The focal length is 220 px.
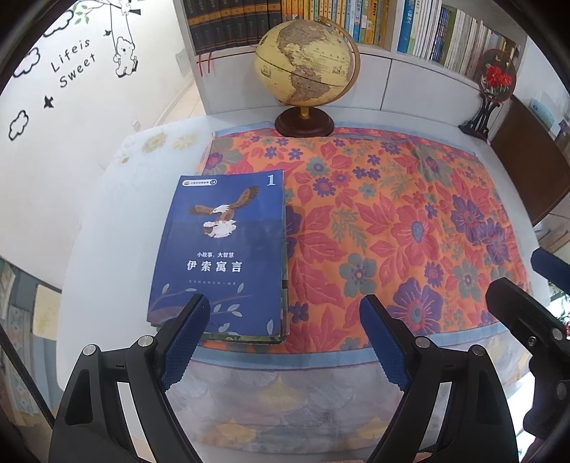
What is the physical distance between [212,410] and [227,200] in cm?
29.6

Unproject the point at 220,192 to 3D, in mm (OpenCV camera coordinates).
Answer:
(-90, -65, 301)

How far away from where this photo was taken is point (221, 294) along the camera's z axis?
0.774 ft

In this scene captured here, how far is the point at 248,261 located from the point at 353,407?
0.238 metres

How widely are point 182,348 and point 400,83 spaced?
68.2 cm

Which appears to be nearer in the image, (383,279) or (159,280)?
(159,280)

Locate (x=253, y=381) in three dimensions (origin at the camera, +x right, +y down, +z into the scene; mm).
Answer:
(-38, 186, 237)

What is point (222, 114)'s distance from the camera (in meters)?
0.527

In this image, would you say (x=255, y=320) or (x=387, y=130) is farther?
(x=387, y=130)

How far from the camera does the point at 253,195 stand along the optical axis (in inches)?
11.62

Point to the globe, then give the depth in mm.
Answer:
(306,67), 271 mm

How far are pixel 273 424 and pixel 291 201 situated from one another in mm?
339

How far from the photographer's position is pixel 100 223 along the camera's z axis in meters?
0.382

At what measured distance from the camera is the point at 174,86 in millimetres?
1915

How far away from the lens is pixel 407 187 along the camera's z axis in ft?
1.193

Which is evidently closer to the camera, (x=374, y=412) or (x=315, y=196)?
(x=374, y=412)

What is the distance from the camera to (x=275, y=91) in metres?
0.336

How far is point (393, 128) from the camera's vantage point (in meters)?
0.466

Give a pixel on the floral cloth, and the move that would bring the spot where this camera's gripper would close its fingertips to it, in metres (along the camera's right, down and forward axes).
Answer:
[392, 228], offset (0.178, -0.050, 0.194)
